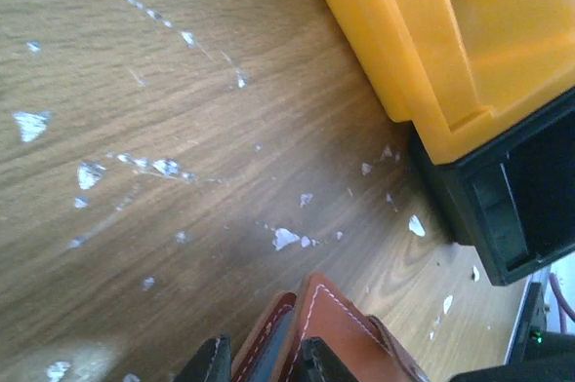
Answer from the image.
What's the approach distance from the fingertips to the black plastic bin at pixel (504,198) in mm?
109 mm
What's the approach distance from the fingertips to the orange bin at pixel (461,59) in mm?
85 mm
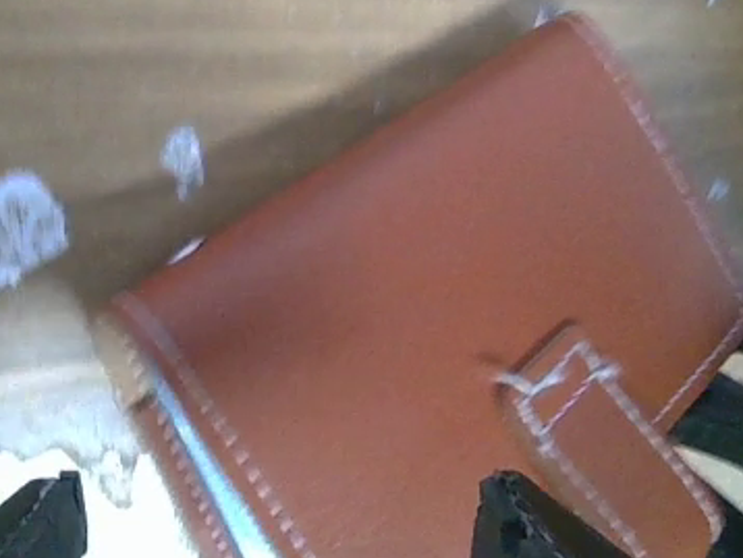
What's the approach distance from the fingertips to the card holder at pixel (326,370) in mm?
27 mm
